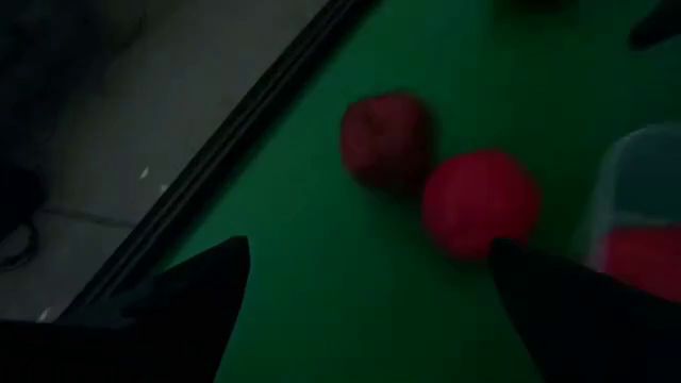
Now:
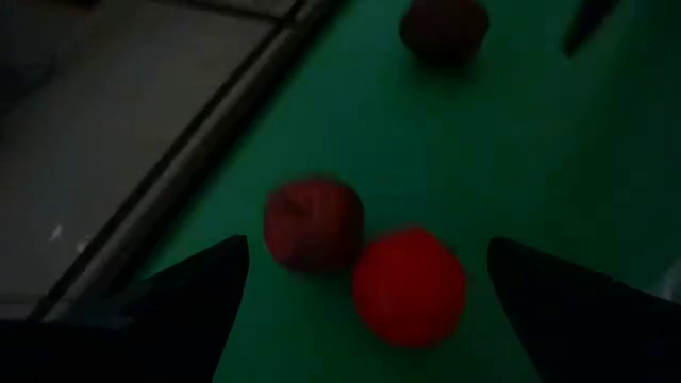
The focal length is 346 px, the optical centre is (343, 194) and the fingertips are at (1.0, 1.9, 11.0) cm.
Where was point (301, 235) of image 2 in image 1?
[375, 145]
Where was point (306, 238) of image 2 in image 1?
[380, 148]
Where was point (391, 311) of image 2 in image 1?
[458, 219]
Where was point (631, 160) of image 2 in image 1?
out of view
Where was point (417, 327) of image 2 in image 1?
[483, 236]
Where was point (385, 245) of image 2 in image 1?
[457, 163]
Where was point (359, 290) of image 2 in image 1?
[427, 202]
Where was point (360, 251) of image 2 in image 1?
[431, 170]
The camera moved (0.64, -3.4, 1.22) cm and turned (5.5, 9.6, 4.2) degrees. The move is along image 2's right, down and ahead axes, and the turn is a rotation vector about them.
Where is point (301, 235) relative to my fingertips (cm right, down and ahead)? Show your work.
Same point in image 1: (375, 145)
Lens distortion: small
With the camera's turn undone = (375, 145) rotated by (-5.5, -9.6, -4.2) degrees = (314, 179)
Shift in y = 179 - 235 = -56 px
Pixels from centre = 179 - 194 = -15 px
Depth = (focal length · move down - pixels from centre · move ahead) / shift = (346 · (-3.4) - (-15) · 1.22) / (-56) = (-1176.4 - (-18.3)) / (-56) = -1158.1 / (-56) = 20.7 cm
Right of the camera = (x - centre x) · depth / focal length = (301 - 343) · 20.7 / 346 = -2.5 cm
Down from the camera = (y - centre y) · depth / focal length = (235 - 194) · 20.7 / 346 = 2.5 cm
Offset = (right, down, depth) - fingertips = (-2.5, 2.5, 20.7) - (1.0, 1.9, 11.0) = (-3.5, 0.6, 9.7) cm
Between the fingers? no
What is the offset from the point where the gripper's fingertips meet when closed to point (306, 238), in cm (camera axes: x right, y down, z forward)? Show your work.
Same point in image 1: (380, 148)
Lens distortion: small
With the camera's turn undone = (380, 148) rotated by (-5.5, -9.6, -4.2) degrees = (320, 181)
Shift in y = 181 - 238 = -57 px
Pixels from centre = 181 - 194 = -13 px
Depth = (focal length · move down - pixels from centre · move ahead) / shift = (346 · (-3.4) - (-13) · 1.22) / (-57) = (-1176.4 - (-15.86)) / (-57) = -1160.54 / (-57) = 20.4 cm
Right of the camera = (x - centre x) · depth / focal length = (306 - 343) · 20.4 / 346 = -2.2 cm
Down from the camera = (y - centre y) · depth / focal length = (238 - 194) · 20.4 / 346 = 2.6 cm
Offset = (right, down, depth) - fingertips = (-2.2, 2.6, 20.4) - (1.0, 1.9, 11.0) = (-3.2, 0.7, 9.4) cm
Between the fingers? no
